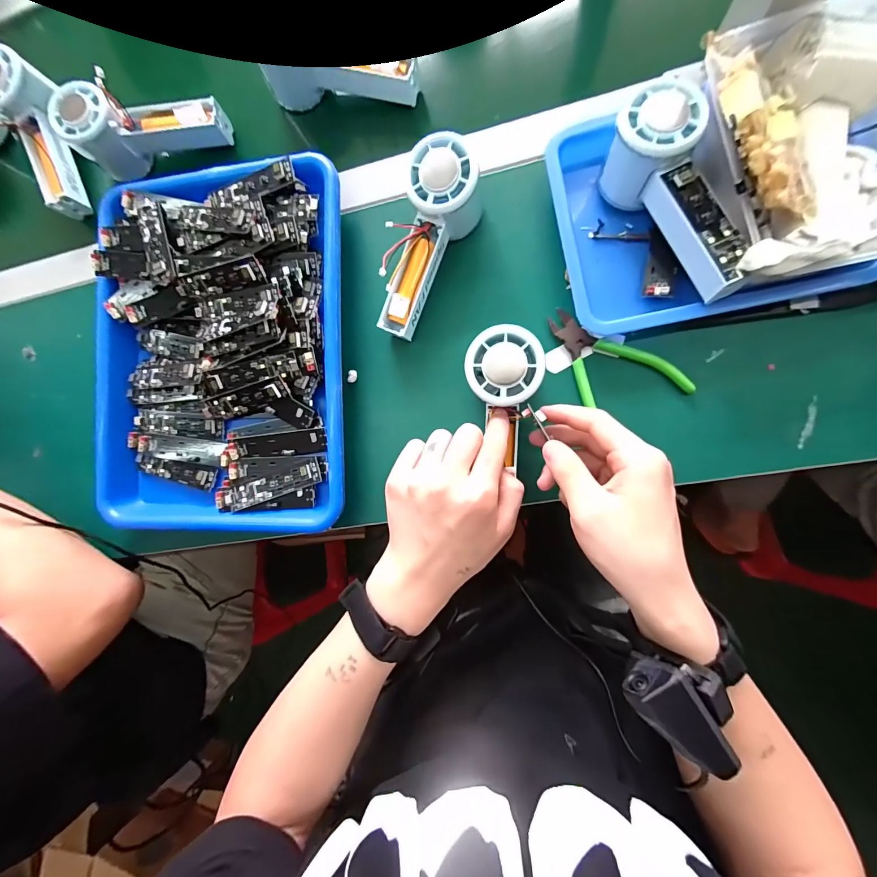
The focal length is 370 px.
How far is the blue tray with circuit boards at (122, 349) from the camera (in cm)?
34.7
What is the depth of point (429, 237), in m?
0.29
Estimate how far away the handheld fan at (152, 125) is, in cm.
37.2
